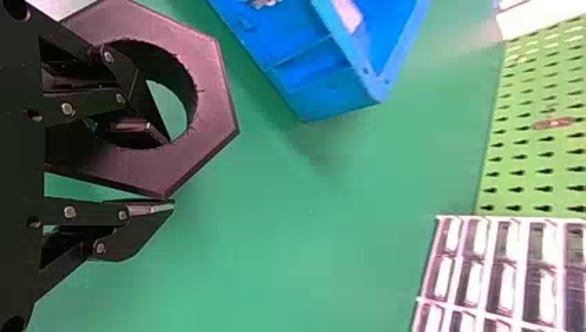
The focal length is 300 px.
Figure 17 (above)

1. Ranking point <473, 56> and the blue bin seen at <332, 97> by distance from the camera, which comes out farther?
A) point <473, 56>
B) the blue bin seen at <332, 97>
A)
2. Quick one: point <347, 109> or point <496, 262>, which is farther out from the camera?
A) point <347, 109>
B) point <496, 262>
B)
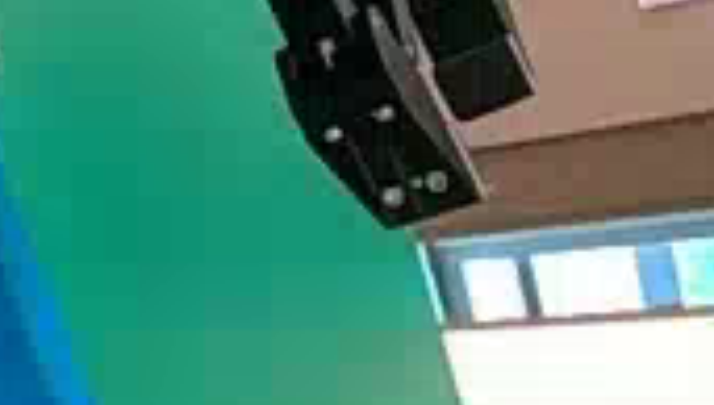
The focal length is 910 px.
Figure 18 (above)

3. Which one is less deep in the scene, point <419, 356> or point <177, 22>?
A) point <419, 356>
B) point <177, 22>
B)
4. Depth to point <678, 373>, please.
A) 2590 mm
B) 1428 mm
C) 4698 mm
B)
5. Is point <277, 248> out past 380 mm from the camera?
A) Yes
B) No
A)
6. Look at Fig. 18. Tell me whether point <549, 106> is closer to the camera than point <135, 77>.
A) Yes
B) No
B)
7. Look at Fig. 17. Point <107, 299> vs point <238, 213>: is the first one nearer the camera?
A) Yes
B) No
A)
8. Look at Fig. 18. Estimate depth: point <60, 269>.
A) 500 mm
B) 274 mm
A)
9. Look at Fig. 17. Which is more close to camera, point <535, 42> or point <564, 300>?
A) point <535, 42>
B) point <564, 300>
B)
